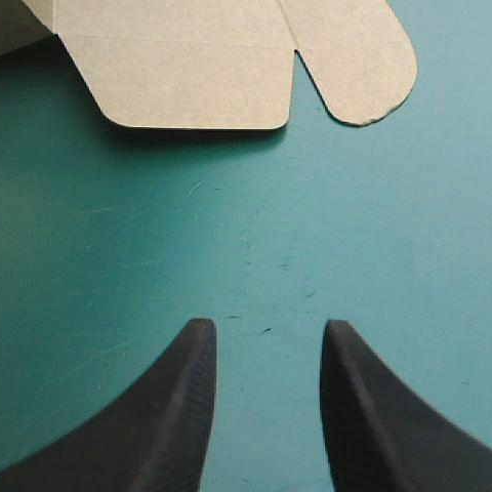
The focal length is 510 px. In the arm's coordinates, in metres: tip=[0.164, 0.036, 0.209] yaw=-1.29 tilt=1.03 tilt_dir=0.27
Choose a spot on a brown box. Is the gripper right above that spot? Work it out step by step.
Brown box: pixel (192, 73)
Going straight down, the gripper lands at: (252, 478)
Gap right in the image: about -0.052 m
Gap up in the image: about 0.263 m
Image right, in the arm's axes = (cos(yaw), sin(yaw)) = (cos(-1.29), sin(-1.29)) = (0.277, -0.961)
Image up, in the arm's axes = (-sin(yaw), cos(yaw)) = (0.961, 0.277)
Move = gap right * image right + gap up * image up = -0.052 * (0.277, -0.961) + 0.263 * (0.961, 0.277) = (0.238, 0.123) m
Goal = tip + move = (0.164, 0.036) + (0.238, 0.123) = (0.402, 0.159) m
Length of the move = sqrt(0.238^2 + 0.123^2) = 0.268 m
Lined up (within 0.02 m)? 0.268 >= 0.02, so no
